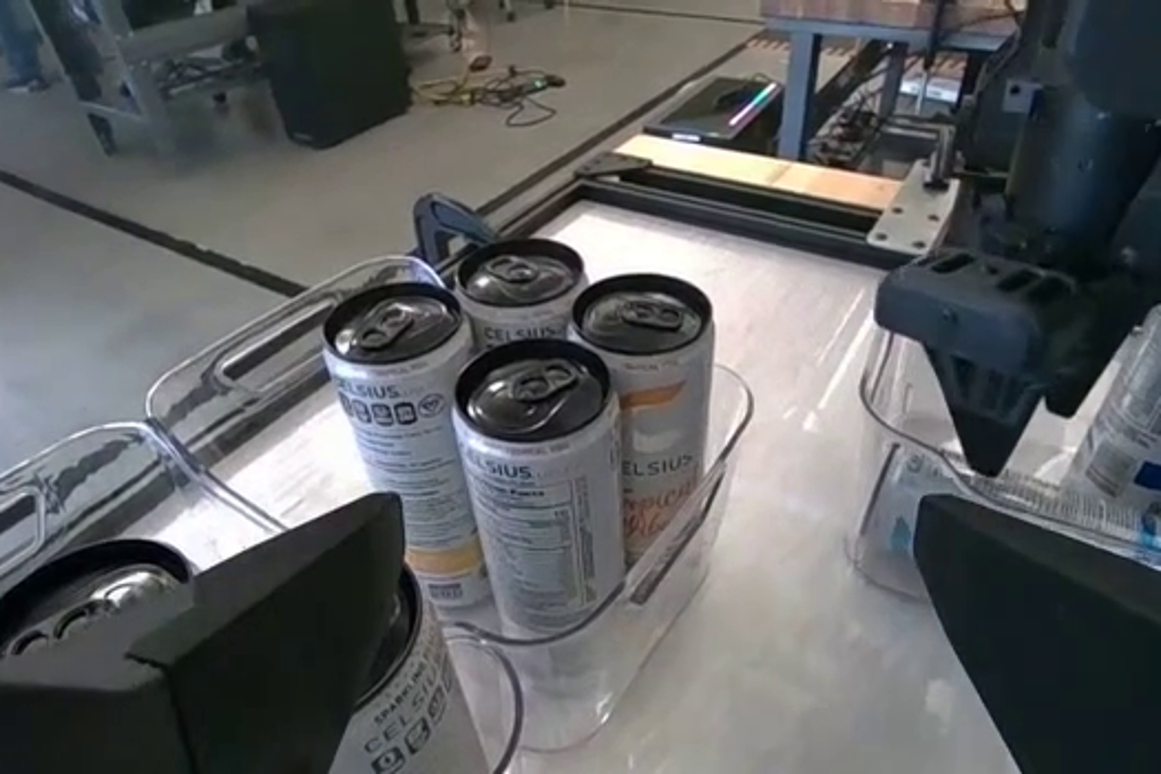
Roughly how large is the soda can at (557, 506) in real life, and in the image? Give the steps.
Physical size ≈ 10.7 cm
Edges: (520, 343), (583, 617)
Size in pixels = √((583 - 520)² + (617 - 343)²) = 281 px
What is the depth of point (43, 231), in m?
2.78
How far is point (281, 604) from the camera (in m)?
0.07
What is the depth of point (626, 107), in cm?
361.1
